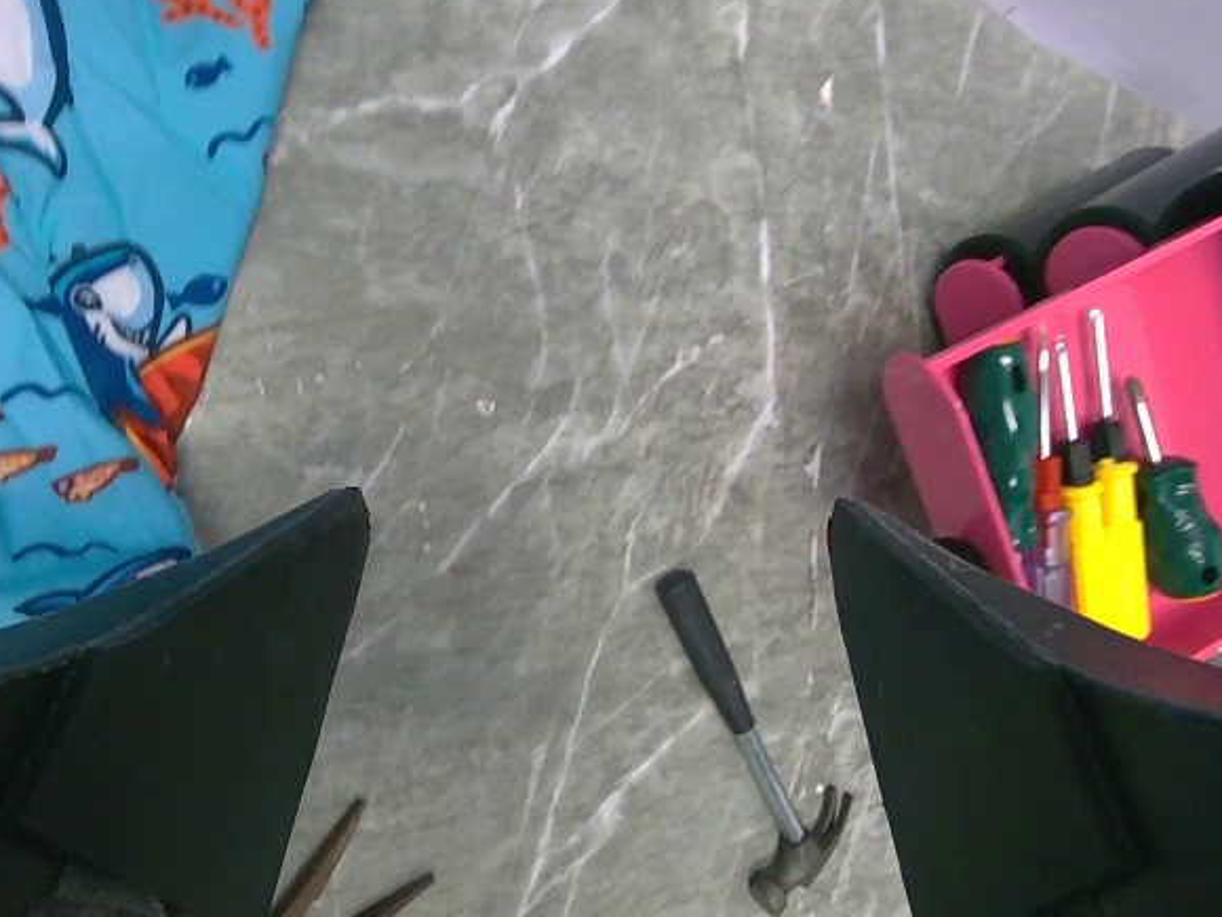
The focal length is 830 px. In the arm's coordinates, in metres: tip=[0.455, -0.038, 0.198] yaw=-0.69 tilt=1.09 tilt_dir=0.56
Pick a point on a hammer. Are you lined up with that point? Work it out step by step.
Hammer: at (803, 852)
Where the gripper would land if lowered vertically: (358, 510)
Error right in the picture ≈ 0.210 m
Error up in the picture ≈ -0.157 m
Picture right, in the arm's axes = (cos(yaw), sin(yaw)) = (cos(-0.69), sin(-0.69)) = (0.771, -0.637)
Picture up, in the arm's axes = (-sin(yaw), cos(yaw)) = (0.637, 0.771)
Move = error right * picture right + error up * picture up = 0.210 * (0.771, -0.637) + (-0.157) * (0.637, 0.771) = (0.062, -0.255) m
Target = tip + move = (0.455, -0.038) + (0.062, -0.255) = (0.517, -0.293) m
Distance to move = sqrt(0.062^2 + (-0.255)^2) = 0.262 m
Lined up (within 0.02 m)? 0.262 >= 0.02, so no
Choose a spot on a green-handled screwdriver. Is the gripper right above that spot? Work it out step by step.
Green-handled screwdriver: at (1187, 542)
Where the gripper would land if lowered vertically: (358, 510)
Error right in the picture ≈ 0.307 m
Error up in the picture ≈ -0.009 m
Picture right, in the arm's axes = (cos(yaw), sin(yaw)) = (cos(-0.69), sin(-0.69)) = (0.771, -0.637)
Picture up, in the arm's axes = (-sin(yaw), cos(yaw)) = (0.637, 0.771)
Move = error right * picture right + error up * picture up = 0.307 * (0.771, -0.637) + (-0.009) * (0.637, 0.771) = (0.231, -0.202) m
Target = tip + move = (0.455, -0.038) + (0.231, -0.202) = (0.686, -0.240) m
Distance to move = sqrt(0.231^2 + (-0.202)^2) = 0.307 m
Lined up (within 0.02 m)? 0.307 >= 0.02, so no
